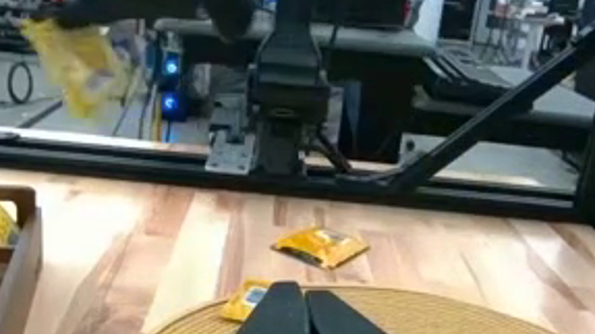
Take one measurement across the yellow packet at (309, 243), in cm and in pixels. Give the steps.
True span ≈ 7.1 cm
Edge pixels: (283, 237), (355, 255)
Apparent span = √((355 − 283)² + (255 − 237)²) = 74 px
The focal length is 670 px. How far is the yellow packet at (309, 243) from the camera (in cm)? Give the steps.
Depth = focal length × true span / apparent span = 670 × 7.1 / 74 = 64.3 cm
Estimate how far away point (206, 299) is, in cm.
53.5
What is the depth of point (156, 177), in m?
0.78
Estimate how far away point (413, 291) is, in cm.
56.4
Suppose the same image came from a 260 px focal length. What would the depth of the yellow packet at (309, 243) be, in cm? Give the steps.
Depth = focal length × true span / apparent span = 260 × 7.1 / 74 = 24.9 cm
